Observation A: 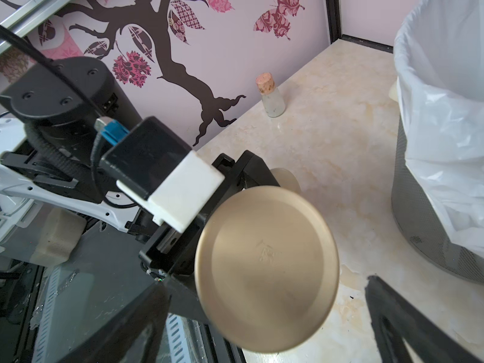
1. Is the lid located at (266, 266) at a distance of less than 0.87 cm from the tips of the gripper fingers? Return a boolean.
false
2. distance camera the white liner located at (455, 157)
approx. 12.9 cm
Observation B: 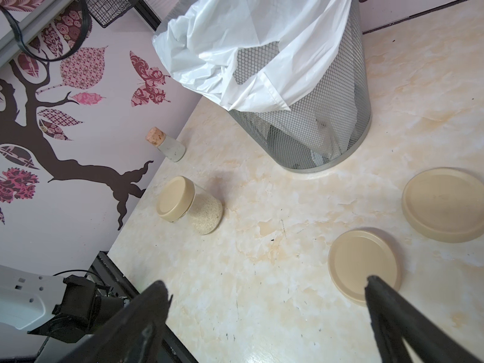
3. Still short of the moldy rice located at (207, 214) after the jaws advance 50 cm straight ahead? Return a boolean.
false
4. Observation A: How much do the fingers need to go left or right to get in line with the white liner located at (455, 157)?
11.9 cm right
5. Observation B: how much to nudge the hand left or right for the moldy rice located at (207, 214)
12.4 cm left
